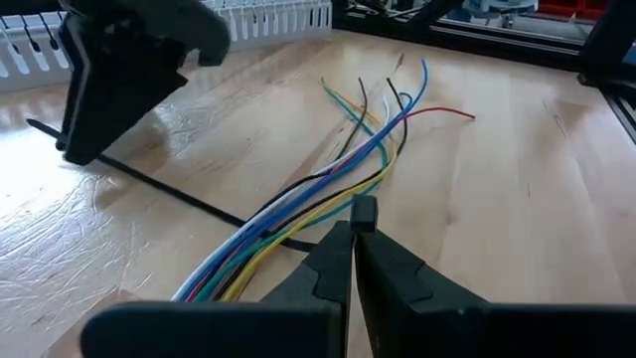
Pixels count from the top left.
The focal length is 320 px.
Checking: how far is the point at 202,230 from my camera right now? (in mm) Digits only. 178
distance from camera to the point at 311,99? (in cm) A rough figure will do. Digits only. 30
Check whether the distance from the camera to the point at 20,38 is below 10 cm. no
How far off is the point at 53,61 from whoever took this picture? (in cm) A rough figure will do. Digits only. 28
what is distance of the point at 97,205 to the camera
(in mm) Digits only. 188
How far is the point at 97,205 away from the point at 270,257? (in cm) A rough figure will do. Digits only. 11
